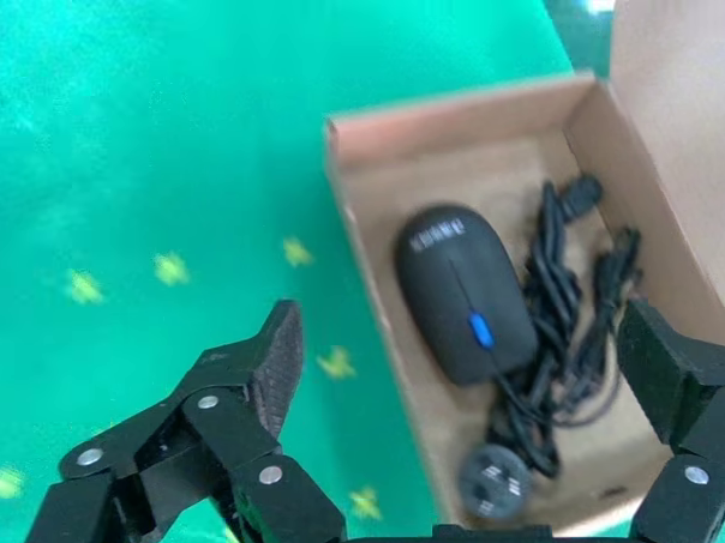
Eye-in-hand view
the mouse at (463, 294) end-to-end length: 11 cm
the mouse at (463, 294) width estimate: 7 cm
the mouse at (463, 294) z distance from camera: 30 cm
